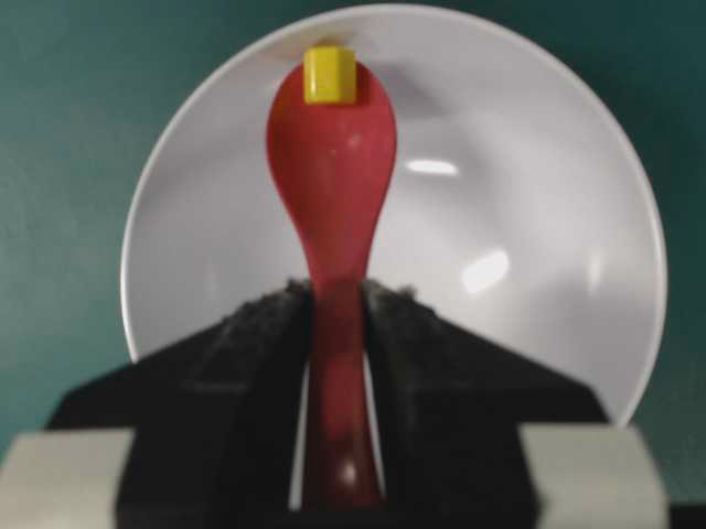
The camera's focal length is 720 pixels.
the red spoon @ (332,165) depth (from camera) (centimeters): 17.7
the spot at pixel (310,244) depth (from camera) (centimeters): 17.2
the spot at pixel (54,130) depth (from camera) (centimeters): 29.3
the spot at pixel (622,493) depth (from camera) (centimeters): 7.1
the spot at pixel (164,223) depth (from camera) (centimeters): 23.5
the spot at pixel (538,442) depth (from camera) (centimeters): 7.9
